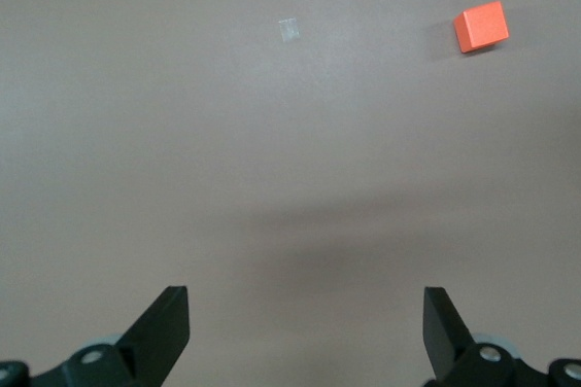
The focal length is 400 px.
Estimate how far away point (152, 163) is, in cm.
57.6
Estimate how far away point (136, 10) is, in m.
0.558
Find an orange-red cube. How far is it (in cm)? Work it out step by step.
Location: (480, 27)
Endpoints: (455, 34), (505, 20)
Size in pixels = sqrt((505 - 455)^2 + (34 - 20)^2) = 52 px
Real size ≈ 6.6 cm
Depth = focal length * real size / size in pixels = 400 * 6.6 / 52 = 50.8 cm
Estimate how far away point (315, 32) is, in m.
0.557
